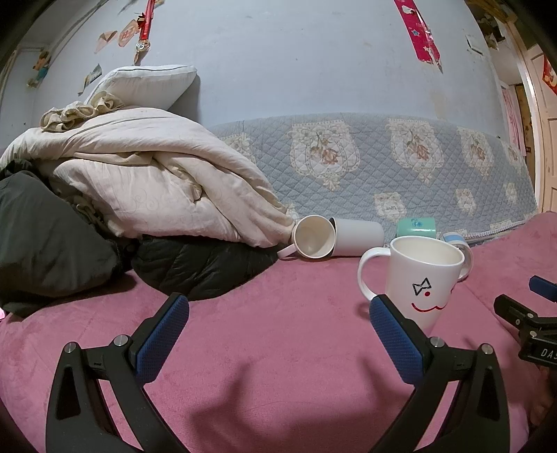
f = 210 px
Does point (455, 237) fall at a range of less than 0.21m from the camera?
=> no
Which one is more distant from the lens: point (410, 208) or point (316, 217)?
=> point (410, 208)
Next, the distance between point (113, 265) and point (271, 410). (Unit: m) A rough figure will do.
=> 0.29m
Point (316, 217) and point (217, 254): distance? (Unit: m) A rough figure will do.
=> 0.20m
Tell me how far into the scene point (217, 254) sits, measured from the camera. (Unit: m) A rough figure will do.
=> 0.32m
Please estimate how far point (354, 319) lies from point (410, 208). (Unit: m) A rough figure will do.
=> 0.41m
